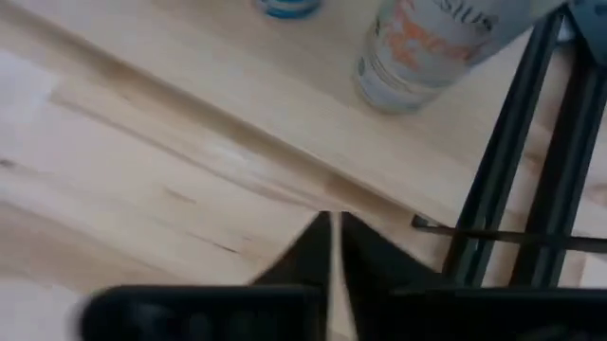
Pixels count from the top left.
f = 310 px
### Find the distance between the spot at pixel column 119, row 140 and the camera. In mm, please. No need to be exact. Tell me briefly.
I'd say 214 millimeters.

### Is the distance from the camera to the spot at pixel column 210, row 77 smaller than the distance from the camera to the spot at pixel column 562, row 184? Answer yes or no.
yes

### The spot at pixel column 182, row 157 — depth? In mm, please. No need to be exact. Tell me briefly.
215 millimeters.

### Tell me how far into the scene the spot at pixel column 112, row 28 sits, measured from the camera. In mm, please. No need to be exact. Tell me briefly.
I'd say 174 millimeters.

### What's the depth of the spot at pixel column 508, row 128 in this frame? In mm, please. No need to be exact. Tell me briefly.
I'd estimate 227 millimeters.

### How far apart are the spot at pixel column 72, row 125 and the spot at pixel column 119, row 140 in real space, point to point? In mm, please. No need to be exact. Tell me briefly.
35 millimeters

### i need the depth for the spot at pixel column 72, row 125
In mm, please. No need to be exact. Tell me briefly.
Approximately 213 millimeters.

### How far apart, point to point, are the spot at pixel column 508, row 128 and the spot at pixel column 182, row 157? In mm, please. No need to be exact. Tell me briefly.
238 millimeters or so.

